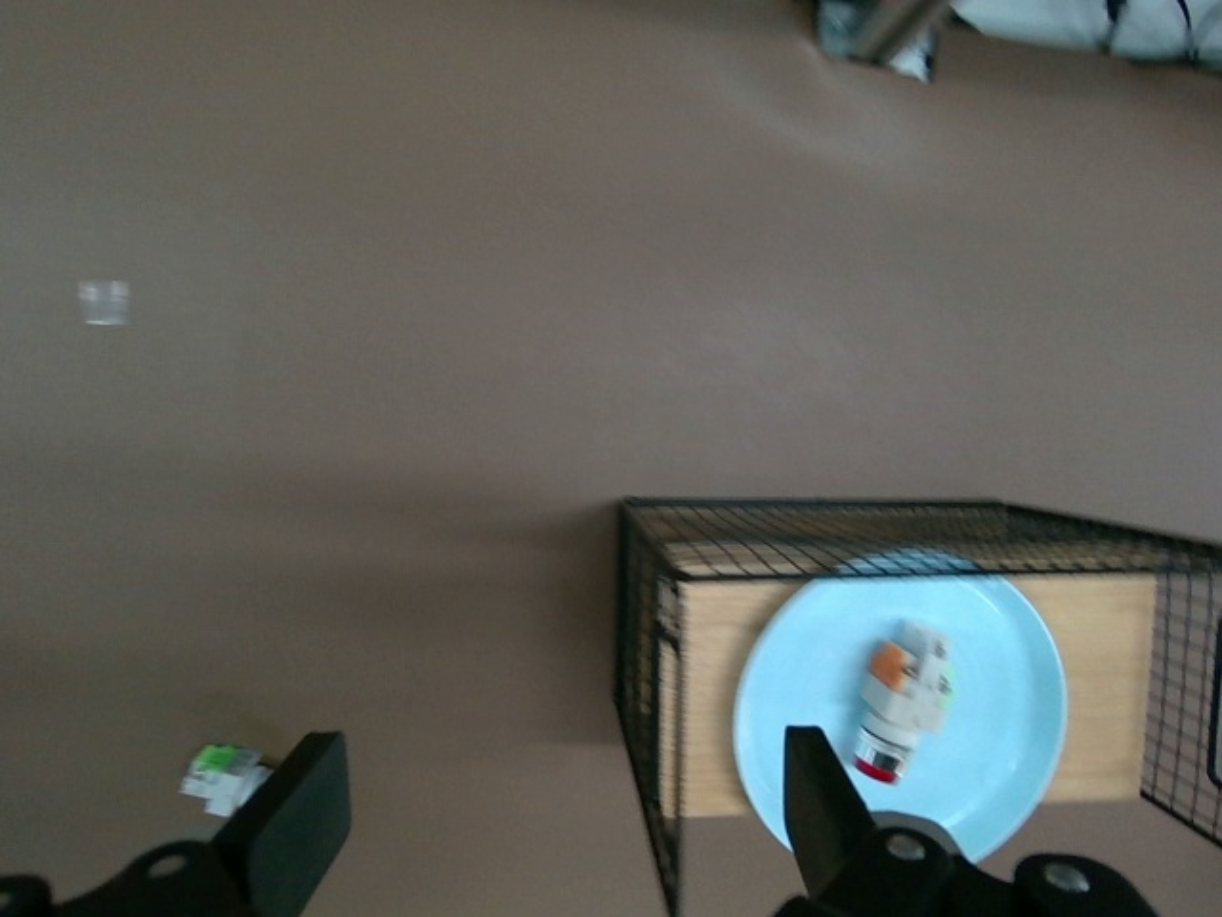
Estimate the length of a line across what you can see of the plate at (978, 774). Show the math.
Actual size ≈ 18.7 cm
Edges: (736, 709), (1064, 722)
Apparent size = sqrt((1064 - 736)^2 + (722 - 709)^2) = 328 px
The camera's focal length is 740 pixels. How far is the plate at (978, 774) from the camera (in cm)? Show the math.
Depth = focal length * actual size / apparent size = 740 * 18.7 / 328 = 42.2 cm
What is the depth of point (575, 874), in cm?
57.1
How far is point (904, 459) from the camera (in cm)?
56.5
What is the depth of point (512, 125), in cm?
51.6
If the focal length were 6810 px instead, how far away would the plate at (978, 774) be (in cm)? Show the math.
Depth = focal length * actual size / apparent size = 6810 * 18.7 / 328 = 388.3 cm
